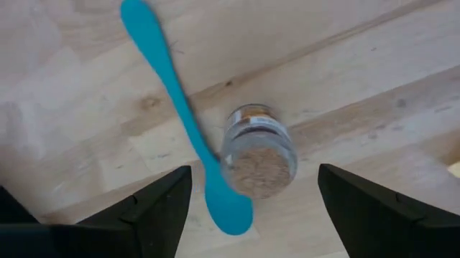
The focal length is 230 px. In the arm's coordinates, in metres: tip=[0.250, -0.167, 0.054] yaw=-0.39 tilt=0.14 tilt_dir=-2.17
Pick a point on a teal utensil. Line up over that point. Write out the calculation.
Teal utensil: pixel (228, 205)
Where the gripper would land: (252, 167)
Offset right in the picture ≈ -0.015 m
Offset up in the picture ≈ -0.070 m
Picture right, in the arm's axes = (cos(yaw), sin(yaw)) = (cos(-0.39), sin(-0.39)) = (0.925, -0.380)
Picture up, in the arm's axes = (-sin(yaw), cos(yaw)) = (0.380, 0.925)
Move = offset right × picture right + offset up × picture up = -0.015 × (0.925, -0.380) + (-0.070) × (0.380, 0.925) = (-0.040, -0.059) m
Target = tip + move = (0.250, -0.167) + (-0.040, -0.059) = (0.210, -0.226) m
Distance to move = √((-0.040)² + (-0.059)²) = 0.071 m
Lined up to begin with (within 0.02 m)? 0.071 ≥ 0.02, so no
